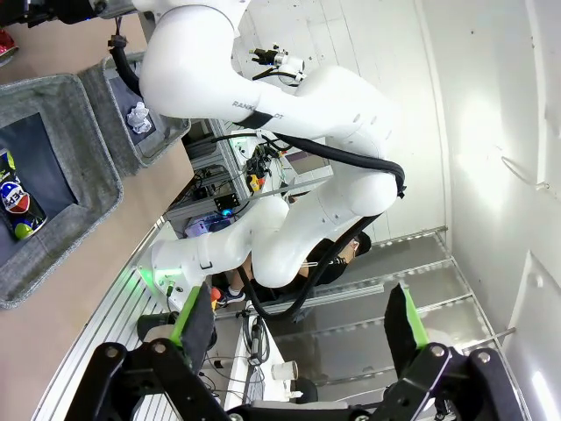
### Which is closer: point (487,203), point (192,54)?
point (192,54)

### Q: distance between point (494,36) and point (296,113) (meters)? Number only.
2.31

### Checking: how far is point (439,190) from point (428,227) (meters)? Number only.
0.53

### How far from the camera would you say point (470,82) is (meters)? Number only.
2.26

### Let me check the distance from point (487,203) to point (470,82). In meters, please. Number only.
1.10

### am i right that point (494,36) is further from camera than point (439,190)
No.

